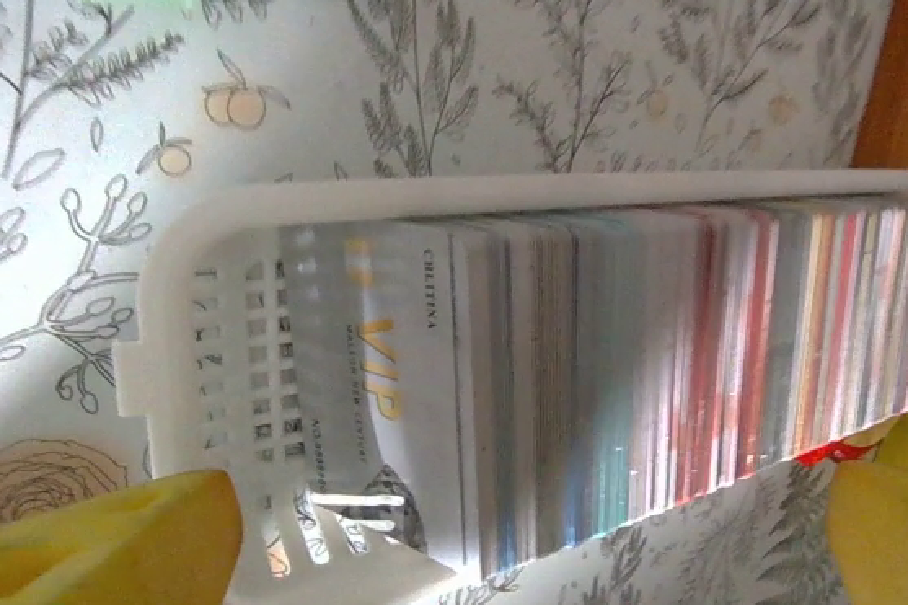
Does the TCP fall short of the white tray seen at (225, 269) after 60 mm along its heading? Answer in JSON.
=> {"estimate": true}
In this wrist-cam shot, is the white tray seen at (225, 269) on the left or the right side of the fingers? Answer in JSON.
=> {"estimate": "left"}
